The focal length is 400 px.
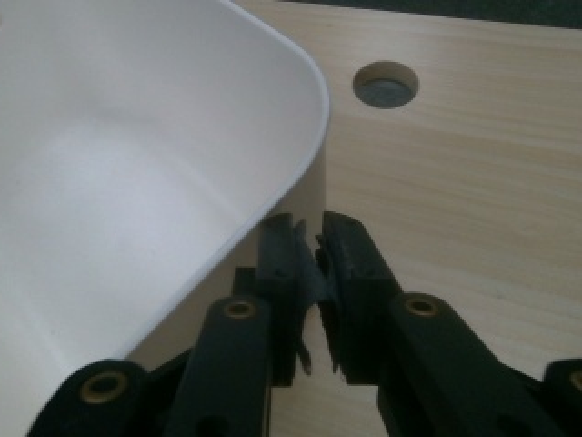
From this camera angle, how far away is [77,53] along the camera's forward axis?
10.60 inches

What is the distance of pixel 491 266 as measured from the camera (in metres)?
0.238

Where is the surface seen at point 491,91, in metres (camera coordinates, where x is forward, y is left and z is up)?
(0.295, -0.146, 0.092)

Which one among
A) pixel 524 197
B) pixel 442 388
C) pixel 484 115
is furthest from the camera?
pixel 484 115

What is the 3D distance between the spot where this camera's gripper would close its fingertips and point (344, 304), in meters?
0.037

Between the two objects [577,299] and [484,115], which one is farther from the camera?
[484,115]

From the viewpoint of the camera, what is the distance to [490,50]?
314 mm

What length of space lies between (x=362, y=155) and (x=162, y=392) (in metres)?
0.241

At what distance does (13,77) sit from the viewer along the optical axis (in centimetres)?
26.0

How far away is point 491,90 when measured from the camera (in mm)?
296

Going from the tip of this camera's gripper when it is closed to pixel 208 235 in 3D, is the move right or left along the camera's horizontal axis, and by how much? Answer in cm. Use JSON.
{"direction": "left", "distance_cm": 5.7}

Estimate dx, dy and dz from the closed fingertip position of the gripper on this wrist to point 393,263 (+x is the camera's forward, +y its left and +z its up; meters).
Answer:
(0.131, -0.059, -0.021)

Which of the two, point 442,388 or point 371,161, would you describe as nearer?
point 442,388

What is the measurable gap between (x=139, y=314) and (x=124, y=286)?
0.022 meters

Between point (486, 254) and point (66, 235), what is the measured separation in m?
0.271

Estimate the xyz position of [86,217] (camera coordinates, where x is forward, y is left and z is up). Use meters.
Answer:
(0.267, 0.143, 0.001)

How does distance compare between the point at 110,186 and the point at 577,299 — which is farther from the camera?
the point at 110,186

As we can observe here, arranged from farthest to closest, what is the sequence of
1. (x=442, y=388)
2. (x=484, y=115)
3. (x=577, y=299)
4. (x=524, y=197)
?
1. (x=484, y=115)
2. (x=524, y=197)
3. (x=577, y=299)
4. (x=442, y=388)

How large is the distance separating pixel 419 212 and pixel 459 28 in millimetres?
175

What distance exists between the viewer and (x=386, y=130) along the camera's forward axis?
288mm

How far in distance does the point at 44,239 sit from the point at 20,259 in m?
0.019

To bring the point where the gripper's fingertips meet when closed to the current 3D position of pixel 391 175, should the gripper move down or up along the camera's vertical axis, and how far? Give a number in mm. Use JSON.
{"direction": "up", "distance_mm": 35}

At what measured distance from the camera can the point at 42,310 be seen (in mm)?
241

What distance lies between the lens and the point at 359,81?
12.59 inches

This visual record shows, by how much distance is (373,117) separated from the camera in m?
0.294

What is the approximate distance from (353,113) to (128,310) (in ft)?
0.682

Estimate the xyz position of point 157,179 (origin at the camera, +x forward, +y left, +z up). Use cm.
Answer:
(27.8, 9.6, 2.8)
